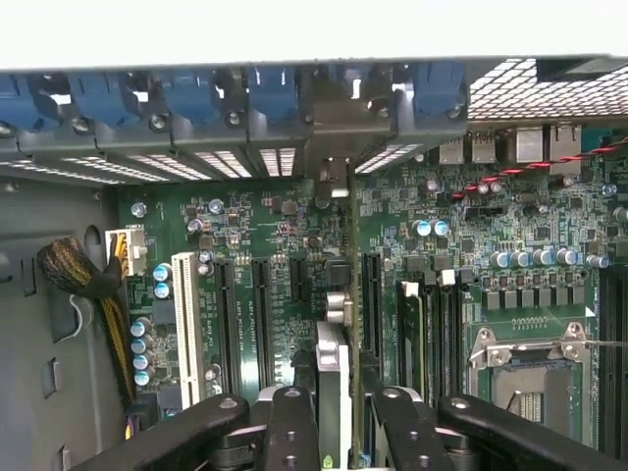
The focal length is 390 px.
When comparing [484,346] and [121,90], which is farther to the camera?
[484,346]

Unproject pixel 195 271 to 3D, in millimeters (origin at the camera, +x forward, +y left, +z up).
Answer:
(212, 64, -17)

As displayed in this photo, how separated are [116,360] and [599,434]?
29.0 cm

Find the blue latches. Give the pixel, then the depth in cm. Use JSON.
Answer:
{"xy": [186, 92], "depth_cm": 9.2}

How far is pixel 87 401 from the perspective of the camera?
0.183 metres

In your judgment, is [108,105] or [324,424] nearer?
[108,105]

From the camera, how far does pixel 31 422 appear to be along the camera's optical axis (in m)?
0.145

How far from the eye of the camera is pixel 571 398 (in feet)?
0.771

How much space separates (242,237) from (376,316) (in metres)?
0.088

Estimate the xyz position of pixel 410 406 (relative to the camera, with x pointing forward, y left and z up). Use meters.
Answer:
(0.103, -0.026, -0.045)

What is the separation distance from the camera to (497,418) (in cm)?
9.4

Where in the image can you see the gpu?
(334,348)

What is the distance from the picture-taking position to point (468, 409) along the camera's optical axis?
99 millimetres

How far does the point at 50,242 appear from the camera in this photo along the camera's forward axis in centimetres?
16.1

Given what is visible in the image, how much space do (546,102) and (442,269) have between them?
0.327ft

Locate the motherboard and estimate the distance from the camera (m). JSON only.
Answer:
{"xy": [295, 236], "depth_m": 0.220}

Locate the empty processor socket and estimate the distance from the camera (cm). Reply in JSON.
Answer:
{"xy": [530, 367], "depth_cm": 23.1}

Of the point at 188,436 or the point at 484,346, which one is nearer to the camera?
the point at 188,436

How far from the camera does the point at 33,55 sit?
6.3 centimetres

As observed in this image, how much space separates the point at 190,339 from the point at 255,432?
12.3 cm

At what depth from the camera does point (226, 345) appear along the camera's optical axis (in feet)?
0.719
